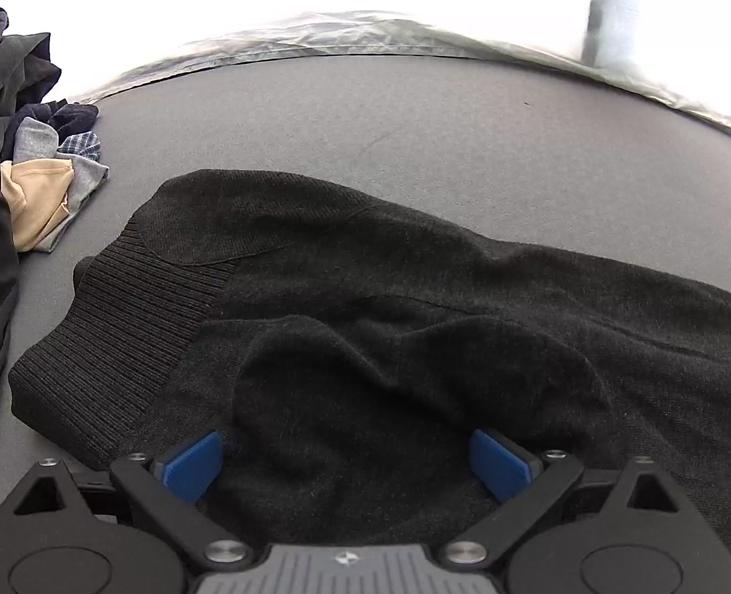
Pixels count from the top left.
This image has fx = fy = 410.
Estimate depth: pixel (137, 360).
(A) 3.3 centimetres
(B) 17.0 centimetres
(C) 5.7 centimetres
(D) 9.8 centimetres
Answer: (B)
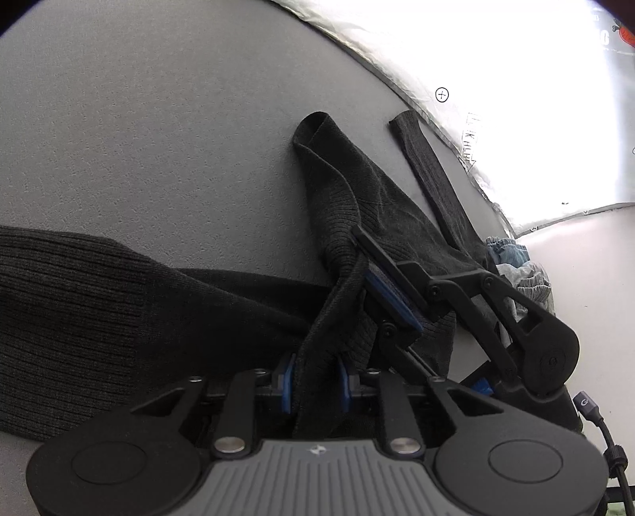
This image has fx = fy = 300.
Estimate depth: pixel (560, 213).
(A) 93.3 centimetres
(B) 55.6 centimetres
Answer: (B)
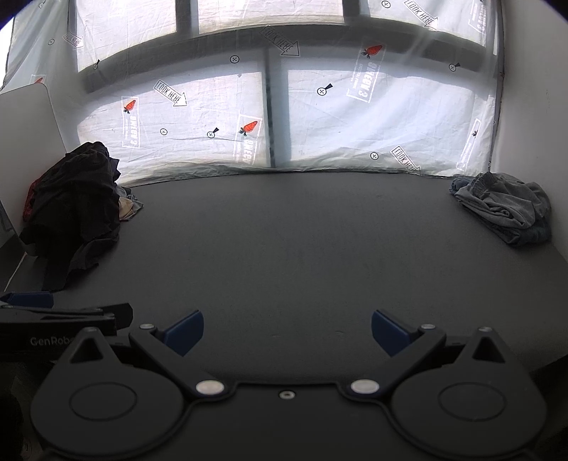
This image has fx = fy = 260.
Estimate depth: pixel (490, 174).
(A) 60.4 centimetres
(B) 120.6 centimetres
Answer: (A)
